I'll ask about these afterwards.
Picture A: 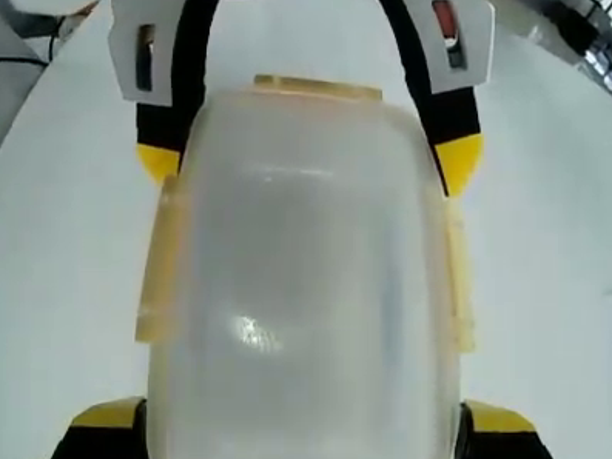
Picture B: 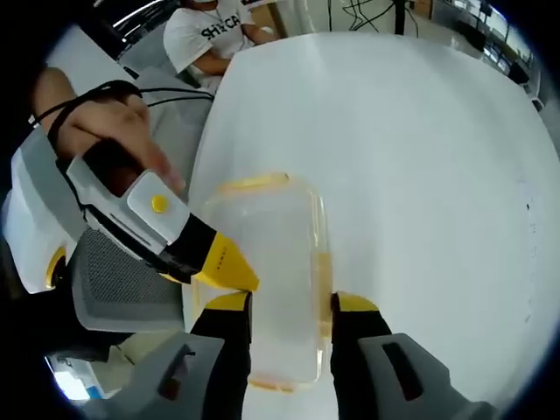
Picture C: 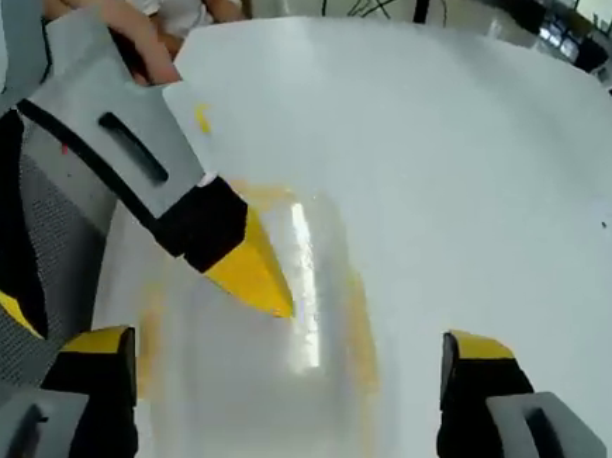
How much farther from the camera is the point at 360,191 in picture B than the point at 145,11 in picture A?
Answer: 12.1 centimeters
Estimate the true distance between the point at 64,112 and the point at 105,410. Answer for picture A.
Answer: About 24.9 centimeters
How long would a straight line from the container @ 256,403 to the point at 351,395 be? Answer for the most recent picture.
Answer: About 6.5 centimeters
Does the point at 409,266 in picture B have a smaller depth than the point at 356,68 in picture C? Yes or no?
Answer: Yes
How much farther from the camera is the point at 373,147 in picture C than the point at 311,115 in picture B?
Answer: 5.7 centimeters
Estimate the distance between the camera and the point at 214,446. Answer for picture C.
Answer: About 16.1 centimeters
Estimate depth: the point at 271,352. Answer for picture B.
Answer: About 17.6 centimeters
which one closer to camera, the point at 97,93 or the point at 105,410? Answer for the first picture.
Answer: The point at 105,410
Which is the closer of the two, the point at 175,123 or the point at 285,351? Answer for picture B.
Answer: The point at 285,351
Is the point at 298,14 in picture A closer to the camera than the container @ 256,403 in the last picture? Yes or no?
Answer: No
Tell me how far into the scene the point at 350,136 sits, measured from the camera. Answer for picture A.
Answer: About 20.1 centimeters
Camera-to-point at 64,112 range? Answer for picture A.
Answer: About 21.4 centimeters
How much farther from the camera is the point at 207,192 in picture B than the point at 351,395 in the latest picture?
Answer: 6.9 centimeters
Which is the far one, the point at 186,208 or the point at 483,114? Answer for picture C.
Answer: The point at 483,114
